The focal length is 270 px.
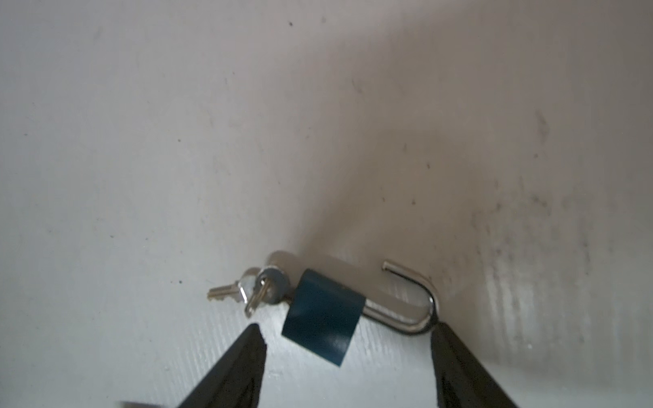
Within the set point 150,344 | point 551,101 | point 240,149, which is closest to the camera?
point 551,101

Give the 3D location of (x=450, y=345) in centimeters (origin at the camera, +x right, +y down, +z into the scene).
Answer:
(3.8, 4.0, 8.3)

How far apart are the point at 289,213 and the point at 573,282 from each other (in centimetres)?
9.6

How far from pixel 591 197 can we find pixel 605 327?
40mm

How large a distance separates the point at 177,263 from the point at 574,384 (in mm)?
154

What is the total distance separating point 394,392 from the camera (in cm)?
10.9

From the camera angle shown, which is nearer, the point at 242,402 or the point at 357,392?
the point at 242,402

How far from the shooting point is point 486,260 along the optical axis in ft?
0.29

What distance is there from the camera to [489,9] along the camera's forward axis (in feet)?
0.23

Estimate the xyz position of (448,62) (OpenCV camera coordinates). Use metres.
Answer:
(0.037, -0.040, 0.077)

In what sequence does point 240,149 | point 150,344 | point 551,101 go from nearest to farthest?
point 551,101 → point 240,149 → point 150,344

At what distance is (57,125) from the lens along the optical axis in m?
0.13

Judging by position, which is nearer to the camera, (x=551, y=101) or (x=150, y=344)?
(x=551, y=101)

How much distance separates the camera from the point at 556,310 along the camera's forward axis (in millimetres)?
84

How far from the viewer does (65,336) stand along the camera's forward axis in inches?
6.18

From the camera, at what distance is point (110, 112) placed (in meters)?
0.12

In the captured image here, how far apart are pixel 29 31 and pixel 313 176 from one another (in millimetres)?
137

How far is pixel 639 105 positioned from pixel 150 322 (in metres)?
0.20

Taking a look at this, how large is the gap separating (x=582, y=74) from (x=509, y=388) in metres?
0.10

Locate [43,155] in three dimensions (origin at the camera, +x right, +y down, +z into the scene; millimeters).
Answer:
(-128, -21, 134)

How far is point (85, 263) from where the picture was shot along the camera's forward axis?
0.14m

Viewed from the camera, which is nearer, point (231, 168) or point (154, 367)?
point (231, 168)

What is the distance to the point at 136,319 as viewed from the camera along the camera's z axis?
139mm
